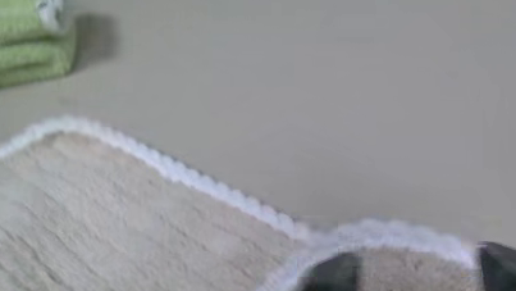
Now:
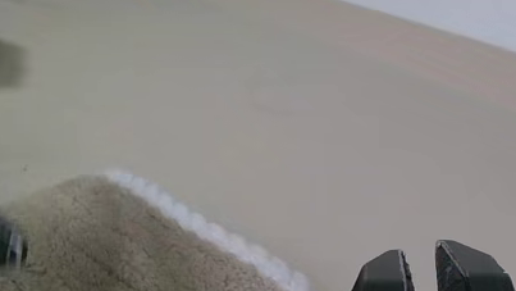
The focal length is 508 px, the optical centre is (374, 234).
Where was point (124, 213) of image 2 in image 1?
moved
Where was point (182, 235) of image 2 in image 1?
moved
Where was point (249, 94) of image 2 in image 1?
[333, 29]
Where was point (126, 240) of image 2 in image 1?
moved
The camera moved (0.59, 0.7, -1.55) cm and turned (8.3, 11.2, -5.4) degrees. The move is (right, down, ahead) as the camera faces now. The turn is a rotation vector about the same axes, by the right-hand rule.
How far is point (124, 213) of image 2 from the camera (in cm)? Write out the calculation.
Match in image 1: it moved, so can't triangulate
Depth ~ 18.5 cm
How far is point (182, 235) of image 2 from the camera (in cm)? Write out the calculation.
Match in image 1: it moved, so can't triangulate
Depth ~ 17.3 cm
